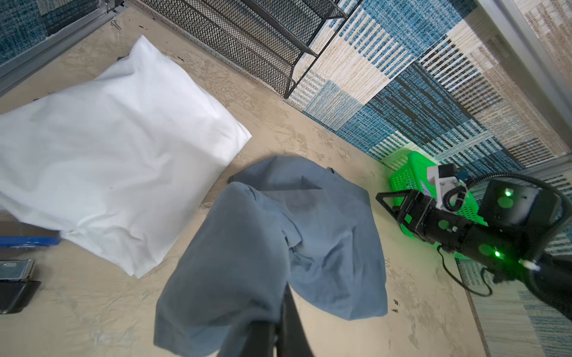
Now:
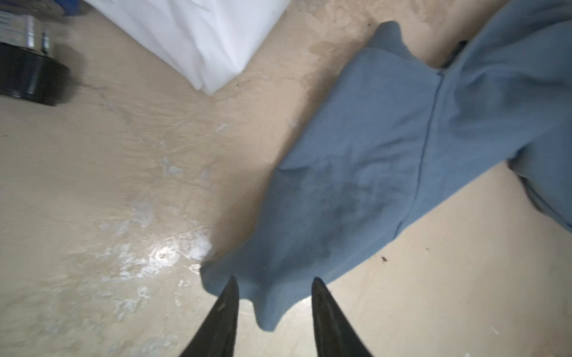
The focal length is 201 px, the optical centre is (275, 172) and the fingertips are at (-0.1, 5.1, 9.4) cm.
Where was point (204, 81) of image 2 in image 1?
[135, 272]
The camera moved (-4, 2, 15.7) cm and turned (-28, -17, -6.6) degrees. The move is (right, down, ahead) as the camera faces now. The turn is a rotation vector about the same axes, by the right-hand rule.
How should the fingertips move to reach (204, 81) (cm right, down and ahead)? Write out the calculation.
Same point in image 1: (135, 272)
Lens distortion: small, but non-square pixels can throw off triangulation
Depth by eye: about 12.9 cm
Right of the camera: about -4.5 cm
Down from the camera: about -5.5 cm
From the fingertips = (right, down, depth) - fingertips = (-4.5, -5.5, 12.9) - (-0.1, 5.1, 9.4) = (-4.4, -10.6, 3.5) cm
If I closed now, would that point be between the fingertips? no
